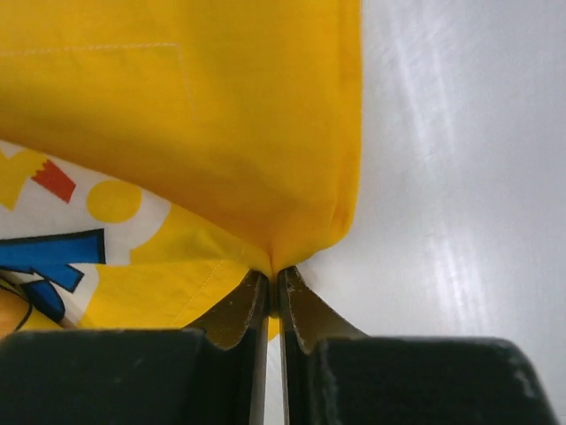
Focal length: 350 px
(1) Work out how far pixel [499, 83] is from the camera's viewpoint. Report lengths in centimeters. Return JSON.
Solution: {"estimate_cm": 10.3}
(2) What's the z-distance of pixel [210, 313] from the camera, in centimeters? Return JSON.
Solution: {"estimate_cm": 8.7}
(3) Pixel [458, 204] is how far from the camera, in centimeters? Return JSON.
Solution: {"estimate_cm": 12.7}
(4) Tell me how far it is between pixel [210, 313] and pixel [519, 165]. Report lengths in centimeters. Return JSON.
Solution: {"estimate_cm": 11.2}
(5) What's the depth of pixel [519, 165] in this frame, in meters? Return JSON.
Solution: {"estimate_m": 0.117}
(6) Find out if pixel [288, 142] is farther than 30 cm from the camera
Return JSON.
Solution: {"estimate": false}
